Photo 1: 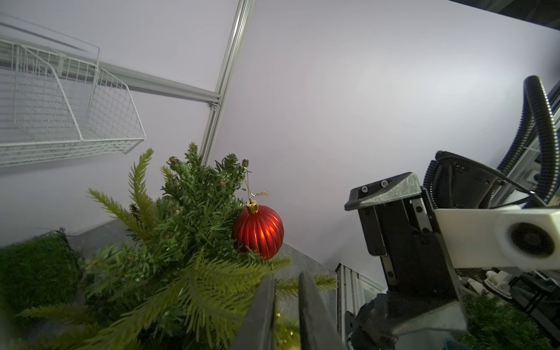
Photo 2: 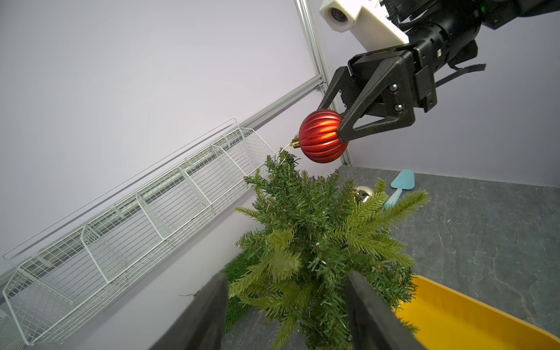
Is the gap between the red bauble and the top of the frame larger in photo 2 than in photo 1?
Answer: No
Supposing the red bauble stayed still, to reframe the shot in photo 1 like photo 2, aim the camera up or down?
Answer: Down
